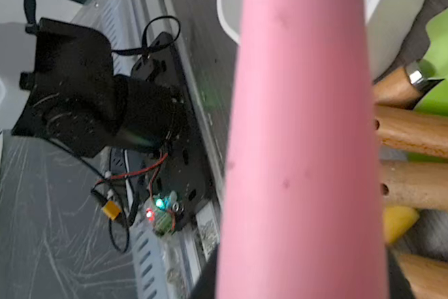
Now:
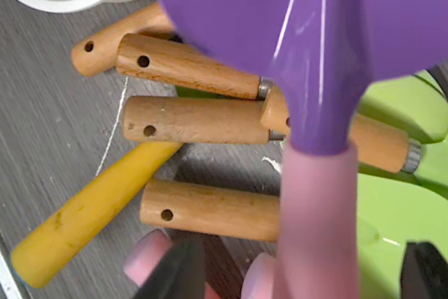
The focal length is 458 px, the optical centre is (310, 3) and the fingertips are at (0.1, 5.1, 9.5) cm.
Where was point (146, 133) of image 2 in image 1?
[381, 192]
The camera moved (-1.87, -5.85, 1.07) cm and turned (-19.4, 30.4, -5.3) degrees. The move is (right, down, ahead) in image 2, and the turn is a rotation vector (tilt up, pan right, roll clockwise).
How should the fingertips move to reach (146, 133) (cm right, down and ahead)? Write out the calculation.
In image 1: (381, 192)
Lens distortion: small
Without the rotation = (381, 192) rotated by (19.4, -30.4, 5.3) degrees = (120, 25)
Shift in y = 25 − 133 = -108 px
Pixels from centre = 25 − 3 = 22 px
Depth = (focal length × move down − pixels from centre × move ahead) ÷ shift = (458 × (-5.85) − 22 × 1.07) ÷ (-108) = (-2679.3 − 23.54) ÷ (-108) = -2702.84 ÷ (-108) = 25.0 cm
Right of the camera ≈ -8.9 cm
Down from the camera ≈ 6.6 cm
From the fingertips = (right, down, depth) − fingertips = (-8.9, 6.6, 25.0) − (0.1, 5.1, 9.5) = (-9.0, 1.5, 15.5) cm
Is that point where the fingertips would close? no
